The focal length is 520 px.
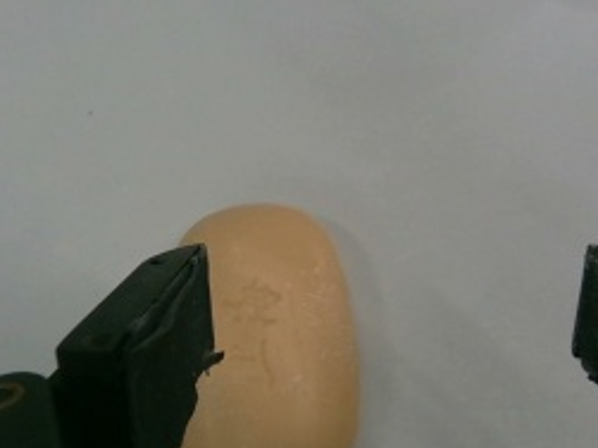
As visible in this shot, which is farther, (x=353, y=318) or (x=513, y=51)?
(x=513, y=51)

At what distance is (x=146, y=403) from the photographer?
0.07 m

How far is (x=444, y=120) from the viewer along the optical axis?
0.20 m

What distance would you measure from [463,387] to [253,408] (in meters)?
0.07

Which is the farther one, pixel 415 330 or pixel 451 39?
pixel 451 39

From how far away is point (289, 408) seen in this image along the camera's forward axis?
0.14 metres

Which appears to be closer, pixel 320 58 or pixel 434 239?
pixel 434 239

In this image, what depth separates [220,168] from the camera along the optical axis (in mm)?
201

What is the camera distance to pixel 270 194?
0.641 feet

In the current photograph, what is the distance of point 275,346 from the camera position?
0.15m

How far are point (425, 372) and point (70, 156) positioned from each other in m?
0.15

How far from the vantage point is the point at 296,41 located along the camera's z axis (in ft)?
0.73

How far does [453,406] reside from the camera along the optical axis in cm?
16.1

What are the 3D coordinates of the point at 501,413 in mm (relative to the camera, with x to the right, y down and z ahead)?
(65, 61, 159)

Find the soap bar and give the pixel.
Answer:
[279, 356]

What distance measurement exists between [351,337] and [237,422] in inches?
1.61

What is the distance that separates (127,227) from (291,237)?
6.7cm

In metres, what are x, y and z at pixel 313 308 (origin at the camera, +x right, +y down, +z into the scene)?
(0.004, 0.025, 0.151)
